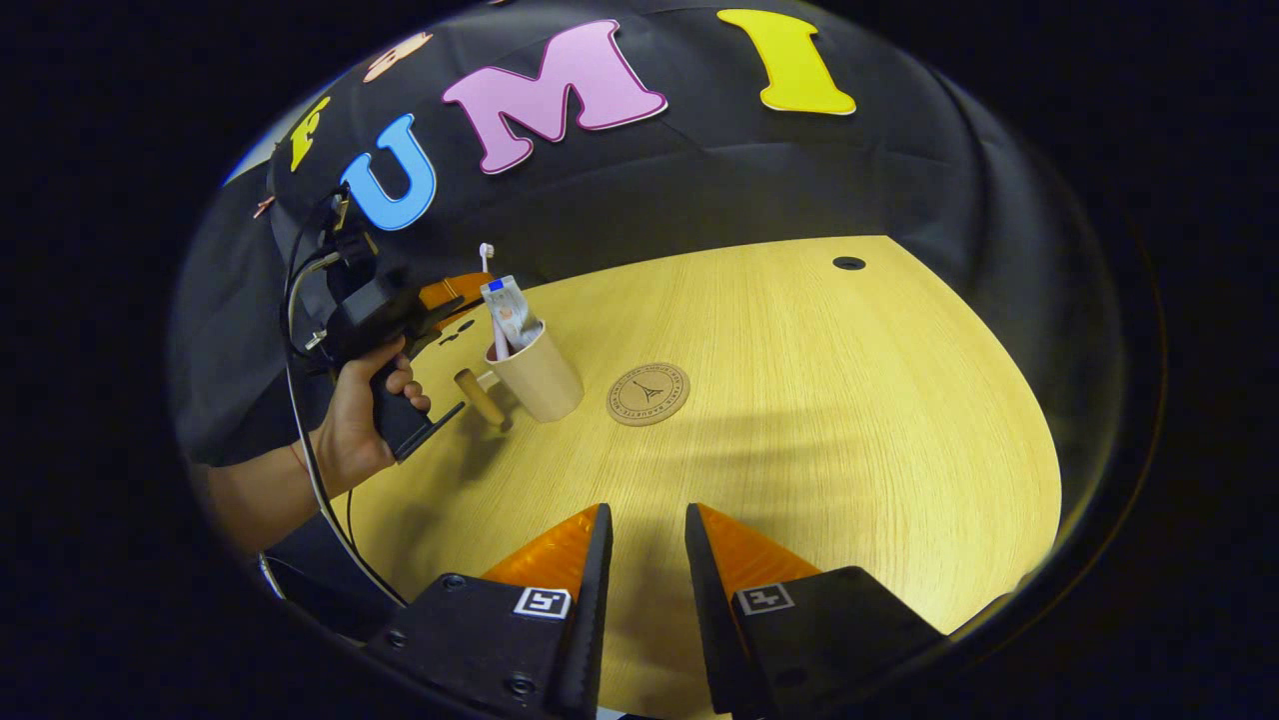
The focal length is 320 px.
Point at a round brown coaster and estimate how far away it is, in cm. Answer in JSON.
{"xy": [648, 393], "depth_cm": 32.7}
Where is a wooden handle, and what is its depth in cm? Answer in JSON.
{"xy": [478, 396], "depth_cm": 31.8}
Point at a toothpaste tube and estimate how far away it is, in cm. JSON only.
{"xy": [504, 303], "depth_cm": 29.4}
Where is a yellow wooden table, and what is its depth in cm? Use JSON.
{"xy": [819, 400], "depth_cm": 24.4}
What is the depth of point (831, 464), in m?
0.193
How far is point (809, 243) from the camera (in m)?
0.496
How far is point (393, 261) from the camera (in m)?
0.695
